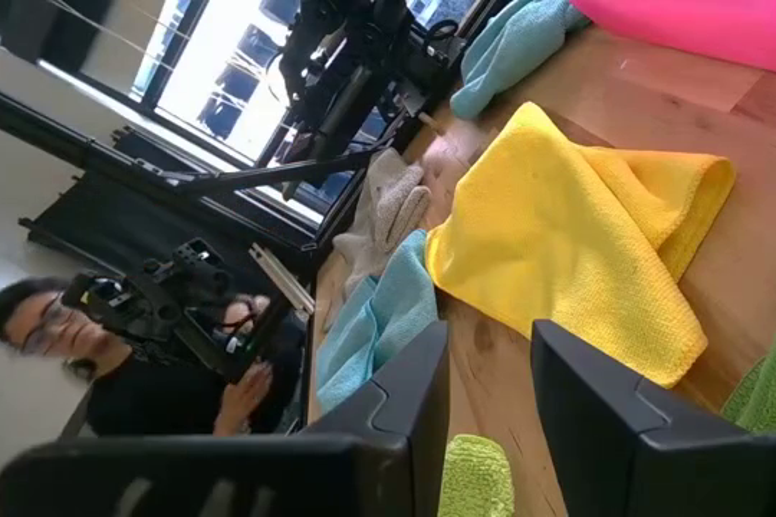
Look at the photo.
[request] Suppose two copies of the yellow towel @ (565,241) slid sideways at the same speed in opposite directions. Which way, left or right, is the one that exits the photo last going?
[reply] left
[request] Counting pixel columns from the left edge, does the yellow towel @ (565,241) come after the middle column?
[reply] yes
